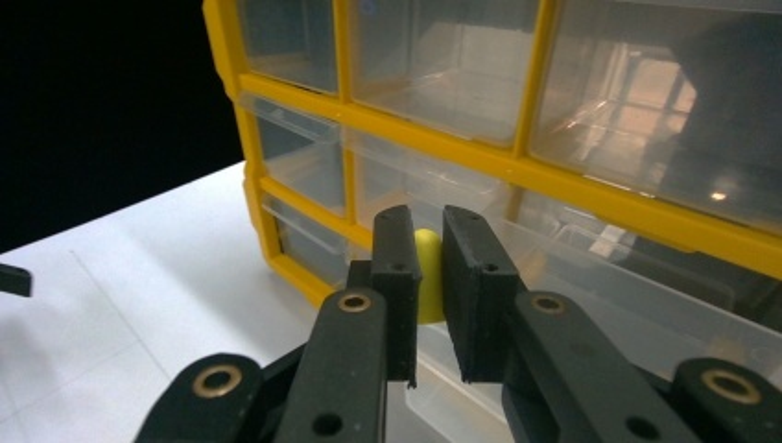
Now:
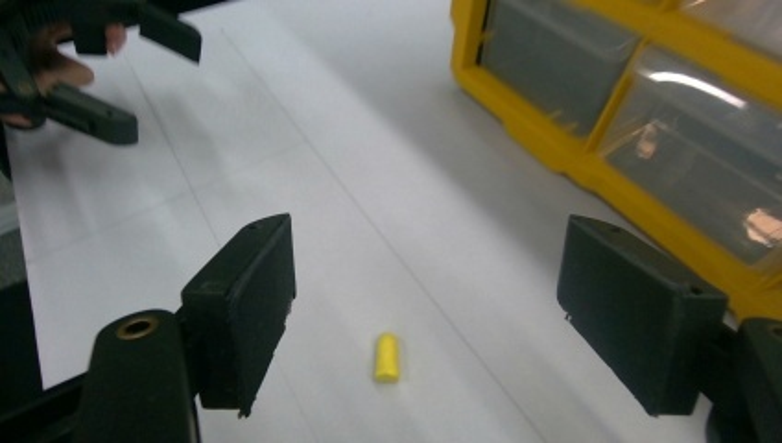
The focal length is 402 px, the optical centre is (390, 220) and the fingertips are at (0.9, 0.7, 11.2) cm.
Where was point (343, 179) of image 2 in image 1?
[170, 370]
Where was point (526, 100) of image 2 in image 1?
[317, 276]
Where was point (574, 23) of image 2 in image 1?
[314, 230]
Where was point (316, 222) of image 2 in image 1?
[140, 415]
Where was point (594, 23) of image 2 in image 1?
[324, 230]
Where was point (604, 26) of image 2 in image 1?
[328, 232]
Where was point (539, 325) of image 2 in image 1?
out of view
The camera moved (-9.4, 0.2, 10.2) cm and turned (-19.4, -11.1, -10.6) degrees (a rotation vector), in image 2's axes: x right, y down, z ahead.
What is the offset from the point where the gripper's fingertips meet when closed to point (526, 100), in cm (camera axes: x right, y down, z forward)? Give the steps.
Same point in image 1: (317, 276)
Lens distortion: small
Corrected for the turn = (317, 276) rotated by (19.4, 11.1, 10.6) degrees = (399, 132)
Parallax in x = 399 − 526 = -127 px
Pixels from centre = 399 − 390 = 9 px
Depth = (focal length × move right − pixels from centre × move ahead) ÷ parallax = (402 × (-9.4) − 9 × 10.2) ÷ (-127) = (-3778.8 − 91.8) ÷ (-127) = -3870.6 ÷ (-127) = 30.5 cm
Right of the camera = (x − centre x) × depth ÷ focal length = (526 − 390) × 30.5 ÷ 402 = 10.3 cm
Down from the camera = (y − centre y) × depth ÷ focal length = (100 − 220) × 30.5 ÷ 402 = -9.1 cm
Offset = (right, down, depth) − fingertips = (10.3, -9.1, 30.5) − (0.9, 0.7, 11.2) = (9.4, -9.8, 19.3) cm
Is that point where the fingertips would close? no
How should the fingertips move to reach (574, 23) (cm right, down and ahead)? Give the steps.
Same point in image 1: (314, 230)
Lens distortion: small
Corrected for the turn = (314, 230) rotated by (19.4, 11.1, 10.6) degrees = (404, 83)
Parallax in x = 404 − 574 = -170 px
Pixels from centre = 404 − 390 = 14 px
Depth = (focal length × move right − pixels from centre × move ahead) ÷ parallax = (402 × (-9.4) − 14 × 10.2) ÷ (-170) = (-3778.8 − 142.8) ÷ (-170) = -3921.6 ÷ (-170) = 23.1 cm
Right of the camera ≈ 10.7 cm
Down from the camera ≈ -11.5 cm
Offset = (right, down, depth) − fingertips = (10.7, -11.5, 23.1) − (0.9, 0.7, 11.2) = (9.8, -12.2, 11.9) cm
Is that point where the fingertips would close? no
